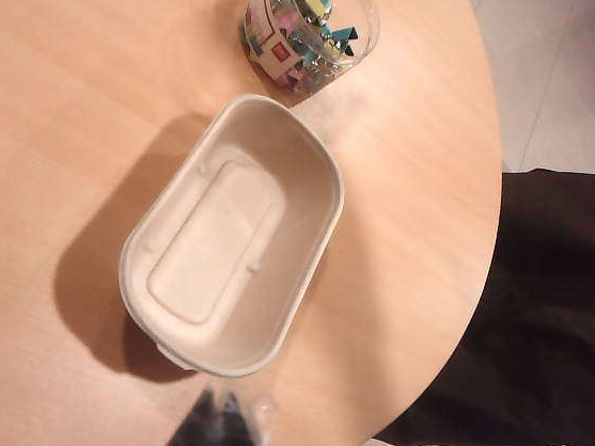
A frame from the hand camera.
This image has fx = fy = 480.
> What distance is the table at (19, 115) from the camera at (cm)? No need to be exact.
Measured from the camera, the table is 29 centimetres away.
> What's the rectangular paper box's width (cm)? No need to be exact.
The rectangular paper box has a width of 11 centimetres.
> Give me the direct distance from the rectangular paper box at (233, 233) to the table. (in cm) No need to be exact.
The rectangular paper box and the table are 16 centimetres apart.
> Range to the rectangular paper box (cm)? No need to be exact.
The rectangular paper box sits 35 centimetres from the camera.
